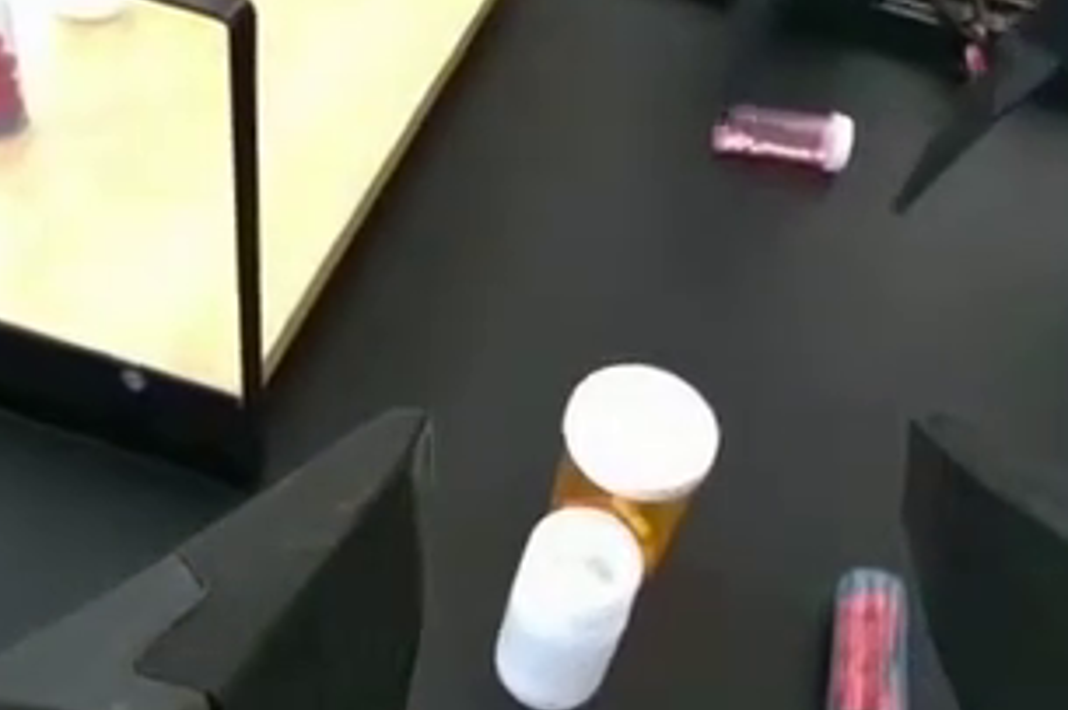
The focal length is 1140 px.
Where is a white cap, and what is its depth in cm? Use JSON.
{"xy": [642, 431], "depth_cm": 33.1}
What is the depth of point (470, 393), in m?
0.415
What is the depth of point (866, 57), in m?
0.638
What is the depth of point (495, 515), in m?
0.379
